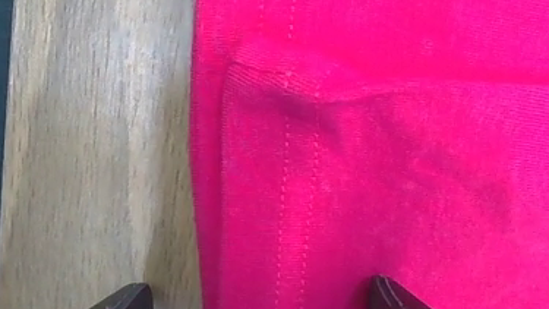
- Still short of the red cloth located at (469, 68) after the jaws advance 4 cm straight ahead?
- nope
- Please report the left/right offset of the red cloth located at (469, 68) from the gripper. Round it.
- 5 cm to the right
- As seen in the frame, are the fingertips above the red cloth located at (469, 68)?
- nope
